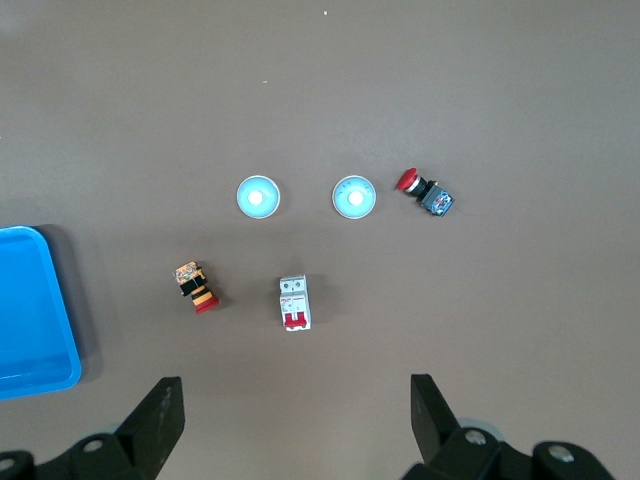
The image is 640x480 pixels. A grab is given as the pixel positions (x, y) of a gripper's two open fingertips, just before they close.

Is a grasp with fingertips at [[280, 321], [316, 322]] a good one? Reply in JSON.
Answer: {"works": true}

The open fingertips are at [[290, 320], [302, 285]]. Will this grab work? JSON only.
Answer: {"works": false, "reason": "too_narrow"}

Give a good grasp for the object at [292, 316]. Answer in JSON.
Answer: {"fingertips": [[276, 304], [315, 299]]}

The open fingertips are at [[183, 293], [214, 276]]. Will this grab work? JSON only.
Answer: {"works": true}

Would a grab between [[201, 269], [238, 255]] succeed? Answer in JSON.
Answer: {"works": false, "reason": "finger_hits_object"}

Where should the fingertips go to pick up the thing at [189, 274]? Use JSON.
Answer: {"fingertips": [[181, 262], [215, 308]]}

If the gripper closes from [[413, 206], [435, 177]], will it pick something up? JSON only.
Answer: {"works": true}

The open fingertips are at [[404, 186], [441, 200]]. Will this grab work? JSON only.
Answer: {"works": false, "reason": "too_narrow"}

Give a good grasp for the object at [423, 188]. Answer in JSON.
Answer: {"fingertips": [[412, 207], [436, 176]]}

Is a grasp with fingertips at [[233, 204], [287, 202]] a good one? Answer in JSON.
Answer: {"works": true}

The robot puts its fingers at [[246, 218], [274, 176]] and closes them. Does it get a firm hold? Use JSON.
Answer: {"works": true}

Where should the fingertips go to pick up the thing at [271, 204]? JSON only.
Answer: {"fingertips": [[252, 169], [267, 222]]}

